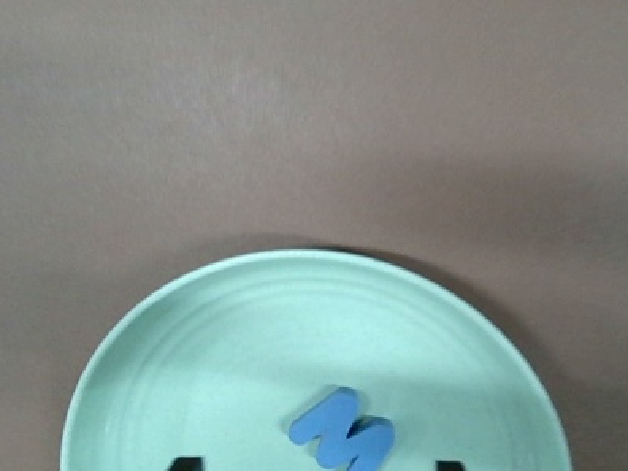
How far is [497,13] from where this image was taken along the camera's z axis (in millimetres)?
224

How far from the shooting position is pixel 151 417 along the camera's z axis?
257mm

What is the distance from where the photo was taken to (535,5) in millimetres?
221

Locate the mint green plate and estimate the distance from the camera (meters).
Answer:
[210, 363], 0.253 meters

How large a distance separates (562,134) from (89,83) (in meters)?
0.184

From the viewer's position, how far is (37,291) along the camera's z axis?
0.268 metres

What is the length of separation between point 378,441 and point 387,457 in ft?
0.036

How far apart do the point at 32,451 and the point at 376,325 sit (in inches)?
6.63

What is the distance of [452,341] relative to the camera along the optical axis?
23.1cm

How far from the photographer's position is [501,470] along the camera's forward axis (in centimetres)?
23.6

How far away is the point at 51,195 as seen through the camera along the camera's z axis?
261mm

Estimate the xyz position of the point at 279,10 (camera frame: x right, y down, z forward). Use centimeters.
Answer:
(-1.2, -8.4, 23.6)

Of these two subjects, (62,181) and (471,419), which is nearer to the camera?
(471,419)

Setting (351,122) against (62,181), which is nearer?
(351,122)

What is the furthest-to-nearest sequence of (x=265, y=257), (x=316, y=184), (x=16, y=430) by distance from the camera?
(x=16, y=430) → (x=316, y=184) → (x=265, y=257)

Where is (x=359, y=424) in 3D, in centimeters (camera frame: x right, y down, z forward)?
(1.9, 7.7, 24.7)

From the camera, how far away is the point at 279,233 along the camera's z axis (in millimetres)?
247

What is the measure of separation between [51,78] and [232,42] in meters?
0.075
